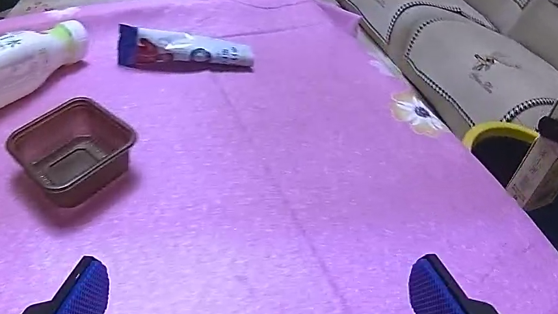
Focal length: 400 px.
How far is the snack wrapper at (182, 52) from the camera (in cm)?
35.6
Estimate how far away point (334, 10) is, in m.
0.487
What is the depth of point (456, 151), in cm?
31.0
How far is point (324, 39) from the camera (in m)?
0.413
